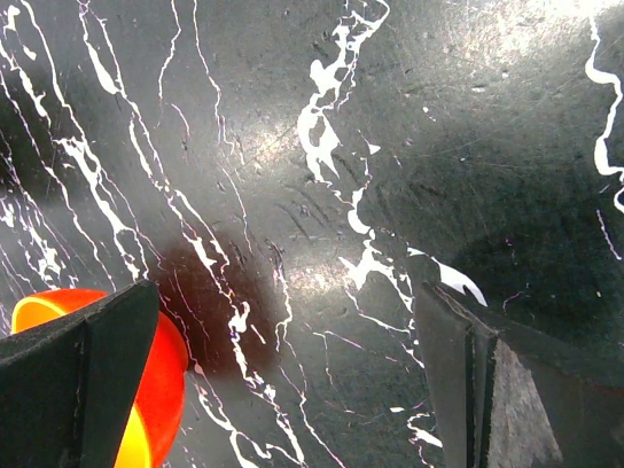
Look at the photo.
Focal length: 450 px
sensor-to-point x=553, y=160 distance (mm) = 125
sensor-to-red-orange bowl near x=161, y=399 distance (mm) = 213
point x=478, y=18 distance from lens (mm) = 123
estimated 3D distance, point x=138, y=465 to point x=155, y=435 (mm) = 49
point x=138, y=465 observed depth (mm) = 238
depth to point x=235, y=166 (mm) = 191
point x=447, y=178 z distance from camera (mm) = 143
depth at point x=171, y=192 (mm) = 219
